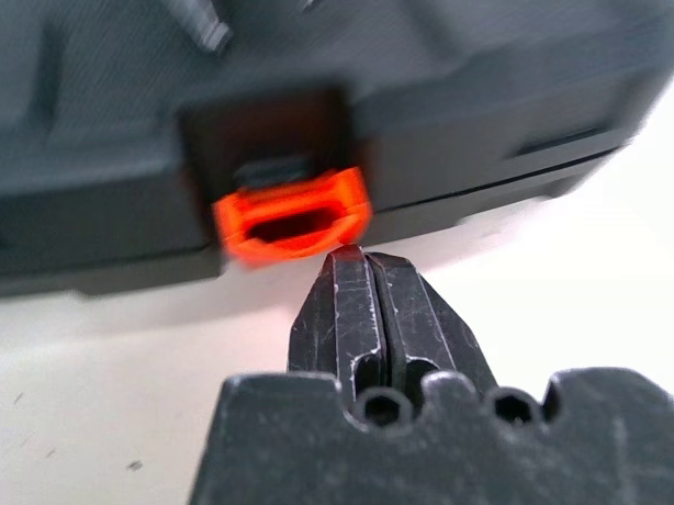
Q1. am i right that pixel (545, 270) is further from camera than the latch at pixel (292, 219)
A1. Yes.

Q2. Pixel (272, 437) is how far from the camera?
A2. 4.5 cm.

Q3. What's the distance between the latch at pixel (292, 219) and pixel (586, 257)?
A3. 9.0 cm.

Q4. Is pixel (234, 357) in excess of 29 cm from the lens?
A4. No.

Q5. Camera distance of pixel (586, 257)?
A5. 12.7 cm.

